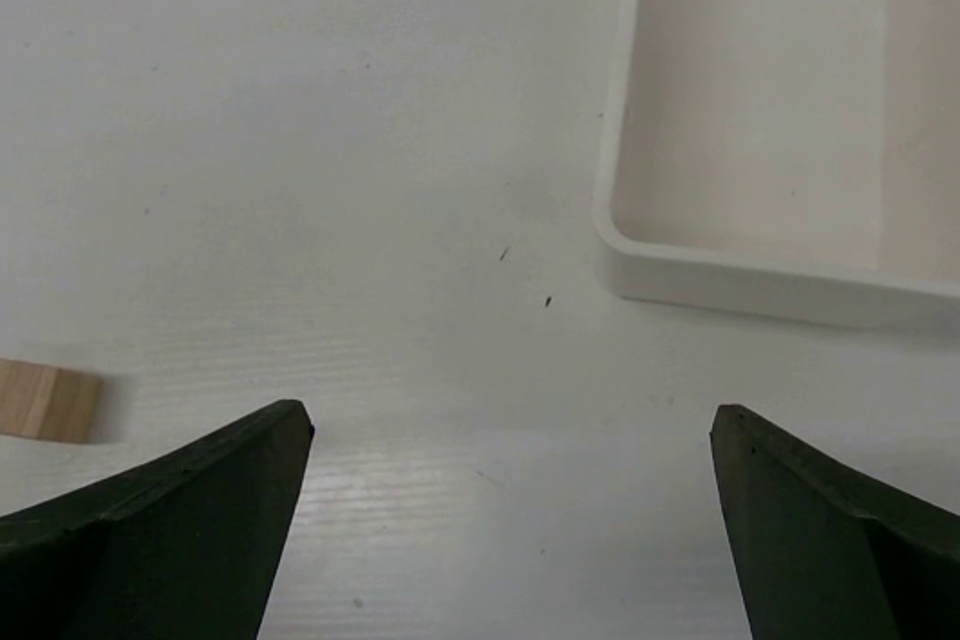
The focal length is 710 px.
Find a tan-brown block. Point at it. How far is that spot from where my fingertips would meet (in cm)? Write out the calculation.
Where the fingertips would meet: at (507, 420), depth ≈ 14.9 cm
Tan-brown block: at (38, 402), depth ≈ 27.9 cm
Forward = object depth - fingertip depth = 27.9 - 14.9 = 13.0 cm
Right of the fingertips ≈ -19.1 cm
Down from the fingertips ≈ 1.0 cm
Straight-line distance = √(forward² + right² + down²) = √(13.0² + (-19.1)² + 1.0²) = 23.1 cm
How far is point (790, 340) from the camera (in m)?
0.310
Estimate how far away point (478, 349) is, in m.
0.311
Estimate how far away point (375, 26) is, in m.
0.349
